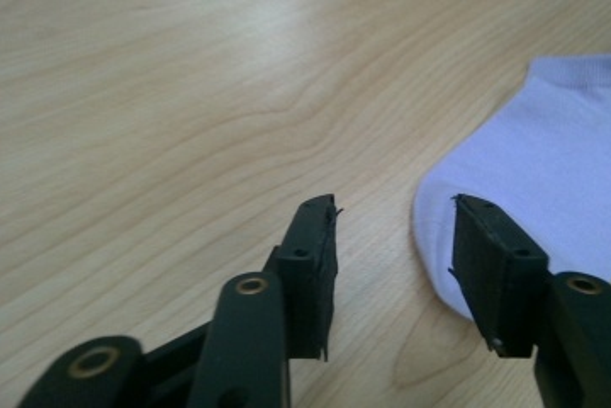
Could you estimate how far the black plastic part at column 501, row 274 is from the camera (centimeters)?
8.9
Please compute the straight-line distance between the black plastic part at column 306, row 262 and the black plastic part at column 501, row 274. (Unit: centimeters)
4.7
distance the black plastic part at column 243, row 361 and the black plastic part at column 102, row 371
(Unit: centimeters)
2.4
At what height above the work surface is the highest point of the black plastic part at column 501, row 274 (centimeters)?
5.7
